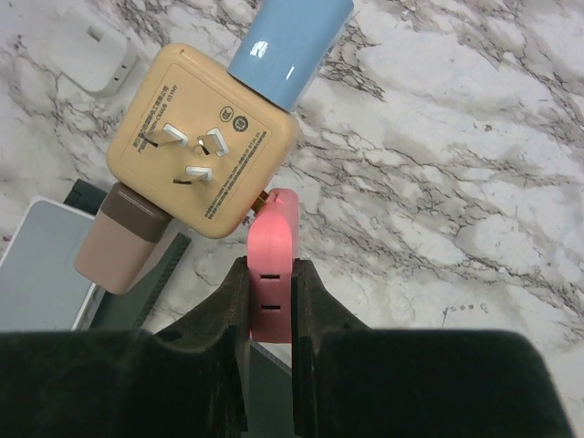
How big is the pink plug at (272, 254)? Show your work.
Real size ≈ 6.0 cm
Opposite edges: (272, 190), (272, 342)
Size in pixels = 342 - 190 = 152 px
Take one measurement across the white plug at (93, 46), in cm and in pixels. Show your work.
Real size ≈ 5.6 cm
Opposite edges: (71, 79), (109, 25)
Size in pixels = √((109 - 71)² + (79 - 25)²) = 66 px
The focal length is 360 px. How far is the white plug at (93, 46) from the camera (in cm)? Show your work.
Depth = focal length × real size / size in pixels = 360 × 5.6 / 66 = 30.5 cm
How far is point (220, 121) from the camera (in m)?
0.125
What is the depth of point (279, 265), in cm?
12.7
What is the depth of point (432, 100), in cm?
33.8
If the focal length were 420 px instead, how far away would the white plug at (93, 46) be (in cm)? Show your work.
Depth = focal length × real size / size in pixels = 420 × 5.6 / 66 = 35.6 cm
